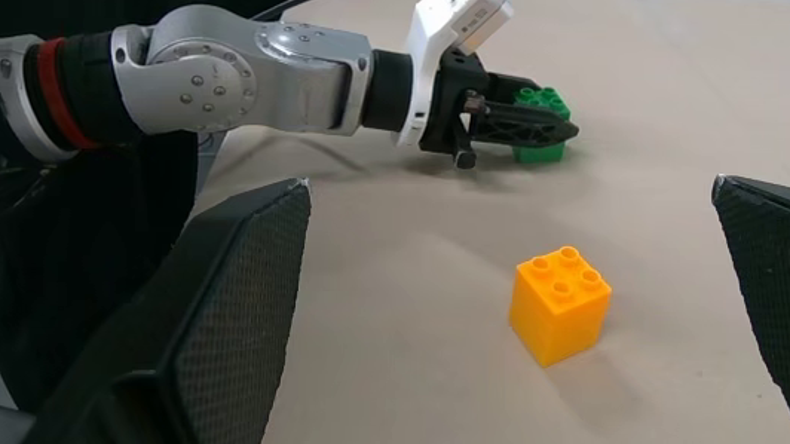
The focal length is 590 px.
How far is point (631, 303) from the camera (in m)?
0.29
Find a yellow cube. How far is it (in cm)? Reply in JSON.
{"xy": [562, 296], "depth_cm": 24.1}
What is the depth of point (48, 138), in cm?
27.8
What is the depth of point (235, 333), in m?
0.07
